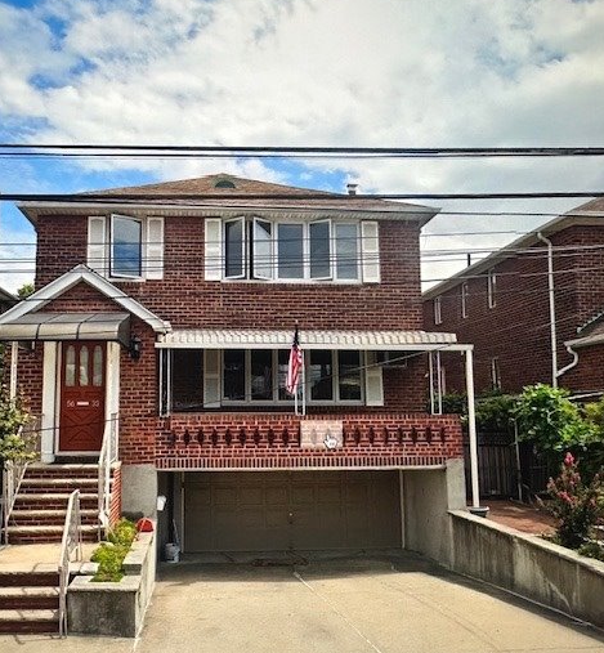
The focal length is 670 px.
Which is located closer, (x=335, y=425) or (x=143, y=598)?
(x=143, y=598)

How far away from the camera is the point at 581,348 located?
15.9 m

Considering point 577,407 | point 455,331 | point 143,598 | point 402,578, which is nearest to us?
point 143,598

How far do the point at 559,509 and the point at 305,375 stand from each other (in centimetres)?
644

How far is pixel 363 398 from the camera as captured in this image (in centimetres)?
1457

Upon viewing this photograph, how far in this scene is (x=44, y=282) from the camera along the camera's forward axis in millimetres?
14191

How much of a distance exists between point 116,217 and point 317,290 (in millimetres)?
4672

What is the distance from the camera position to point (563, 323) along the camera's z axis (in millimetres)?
16710

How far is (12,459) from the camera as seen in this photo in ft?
25.2

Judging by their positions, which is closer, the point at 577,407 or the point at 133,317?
the point at 133,317

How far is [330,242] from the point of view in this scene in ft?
48.9

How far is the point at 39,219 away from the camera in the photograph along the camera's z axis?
14361 mm

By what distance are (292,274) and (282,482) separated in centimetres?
463

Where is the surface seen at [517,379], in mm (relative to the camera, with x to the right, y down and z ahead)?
(6017, 1481, 18948)

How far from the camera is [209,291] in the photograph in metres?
14.4

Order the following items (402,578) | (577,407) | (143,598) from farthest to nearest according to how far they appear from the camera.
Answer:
1. (577,407)
2. (402,578)
3. (143,598)

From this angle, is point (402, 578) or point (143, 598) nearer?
point (143, 598)

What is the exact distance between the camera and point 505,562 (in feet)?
32.9

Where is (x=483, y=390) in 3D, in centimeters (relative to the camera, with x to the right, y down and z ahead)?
(559, 199, 2080)

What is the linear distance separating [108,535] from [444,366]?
16.7 metres

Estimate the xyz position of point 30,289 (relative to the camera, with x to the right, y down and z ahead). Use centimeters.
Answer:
(-945, -130, 2290)

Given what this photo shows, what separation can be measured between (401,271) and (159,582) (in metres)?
8.28

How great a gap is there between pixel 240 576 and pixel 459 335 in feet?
43.9
